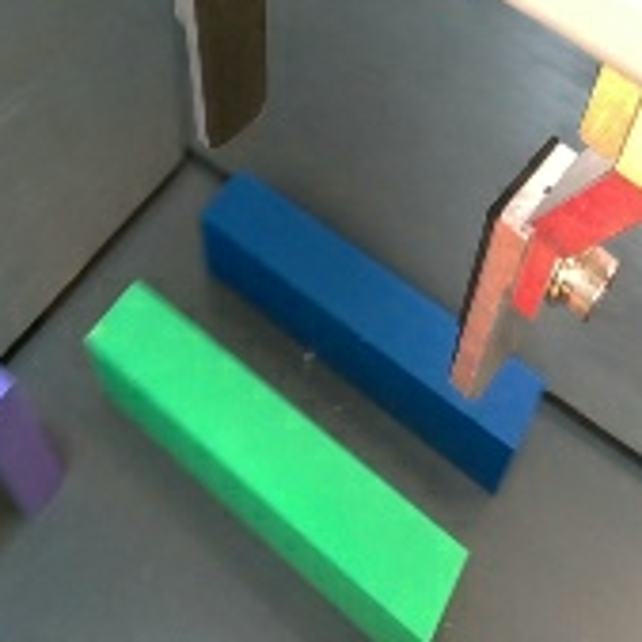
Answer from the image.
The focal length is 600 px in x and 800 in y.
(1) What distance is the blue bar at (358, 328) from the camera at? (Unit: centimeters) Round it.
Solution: 31 centimeters, roughly.
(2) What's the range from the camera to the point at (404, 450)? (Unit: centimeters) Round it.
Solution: 32 centimeters.
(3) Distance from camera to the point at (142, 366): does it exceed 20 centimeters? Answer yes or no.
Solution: Yes.
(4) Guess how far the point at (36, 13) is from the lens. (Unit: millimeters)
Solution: Somewhere near 349 millimeters.
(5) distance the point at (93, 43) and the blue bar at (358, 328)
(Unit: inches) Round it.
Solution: That's roughly 9 inches.
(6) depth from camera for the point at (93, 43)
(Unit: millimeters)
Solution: The point at (93, 43) sits about 372 millimeters away.
